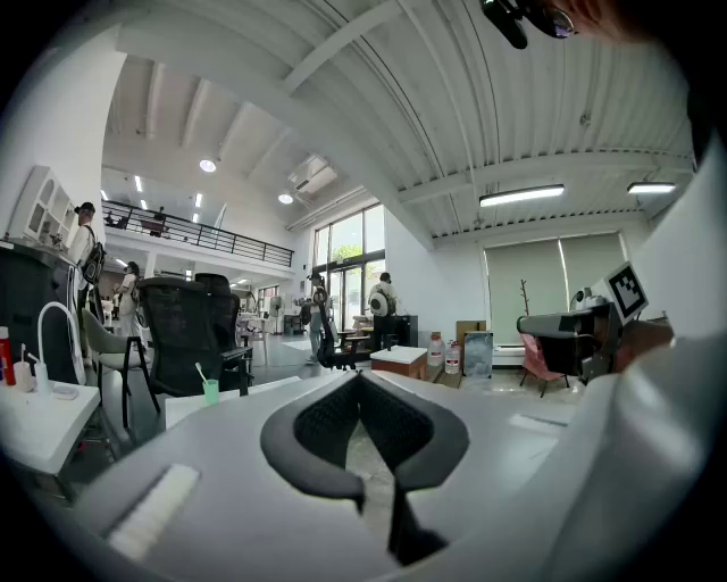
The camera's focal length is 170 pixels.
Looking through the camera, the surface at <200, 310> is about 1.9 feet away.
Measured in 3D, the distance from the surface at <374, 257> to the surface at <361, 143> is 12.6 feet.
From the viewpoint of this photo, the surface at <361, 143> is 5.0 feet away.
The surface at <348, 239> appears at a camera distance of 20.3 feet.
In this image, the depth of the surface at <374, 257> is roughly 17.4 feet.
